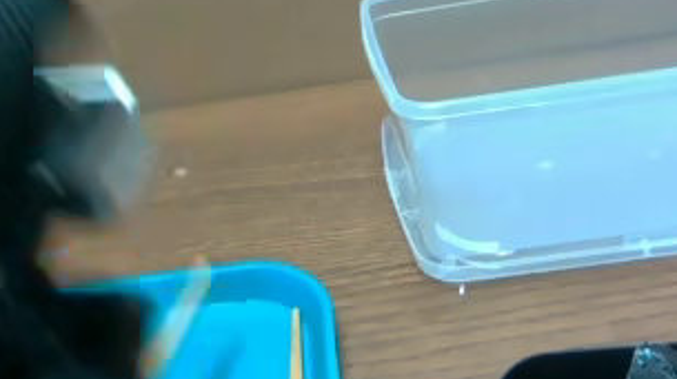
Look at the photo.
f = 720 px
point 338,36 observed depth (centimetres): 60.0
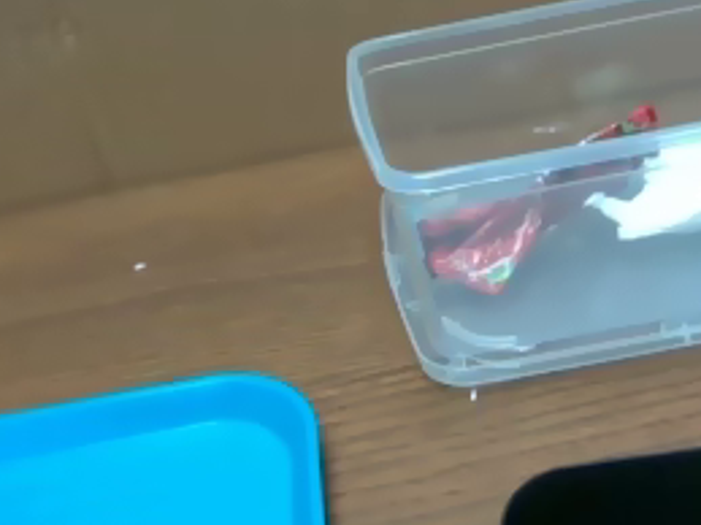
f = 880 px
point 385,401 observed depth (centimetres): 39.2
